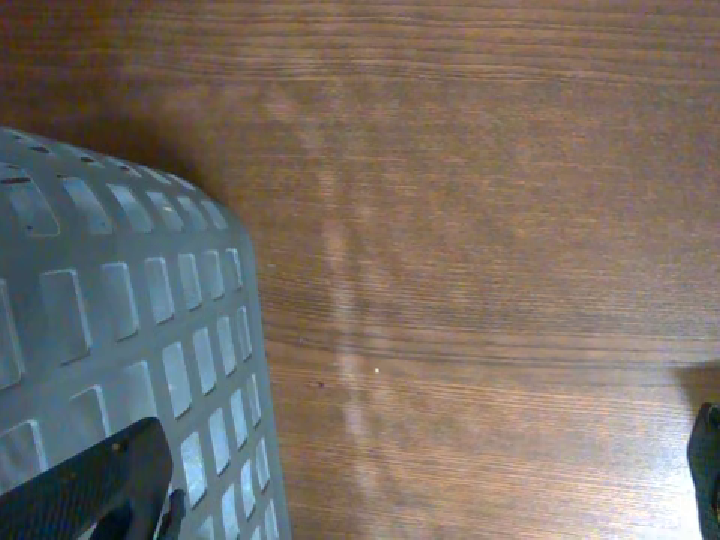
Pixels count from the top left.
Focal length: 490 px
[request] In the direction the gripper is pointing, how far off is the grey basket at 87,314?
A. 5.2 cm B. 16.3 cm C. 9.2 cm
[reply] A.
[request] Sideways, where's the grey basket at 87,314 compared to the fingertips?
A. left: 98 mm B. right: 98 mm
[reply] A.
